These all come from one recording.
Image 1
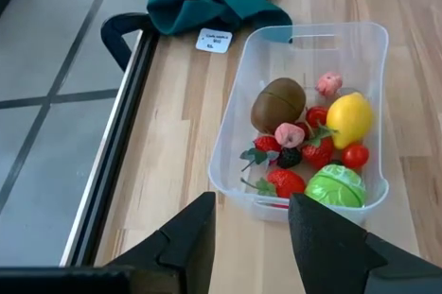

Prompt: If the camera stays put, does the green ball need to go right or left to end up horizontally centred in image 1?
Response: Left.

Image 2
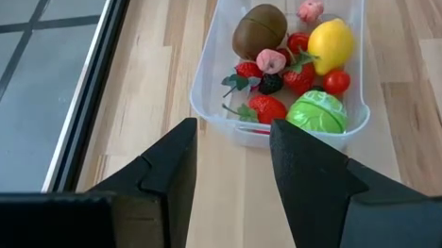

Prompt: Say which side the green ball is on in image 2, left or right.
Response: Right.

